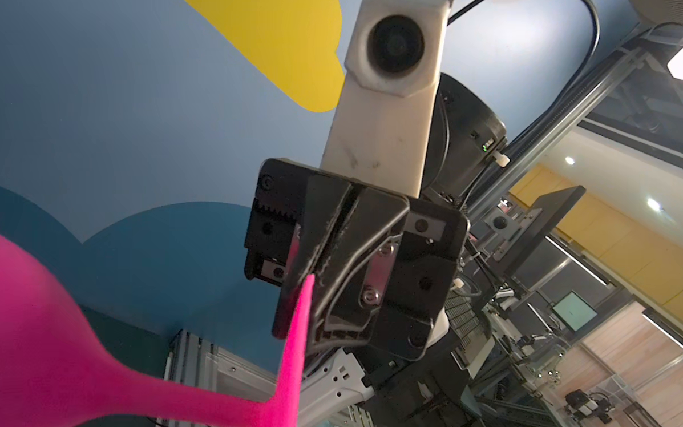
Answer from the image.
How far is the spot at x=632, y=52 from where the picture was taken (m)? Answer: 0.691
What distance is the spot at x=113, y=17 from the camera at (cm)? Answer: 49.2
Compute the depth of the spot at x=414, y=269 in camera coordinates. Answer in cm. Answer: 19.0
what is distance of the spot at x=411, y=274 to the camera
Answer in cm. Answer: 19.0
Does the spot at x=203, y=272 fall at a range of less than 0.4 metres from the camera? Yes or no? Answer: No
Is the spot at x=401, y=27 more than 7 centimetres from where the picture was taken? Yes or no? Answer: Yes
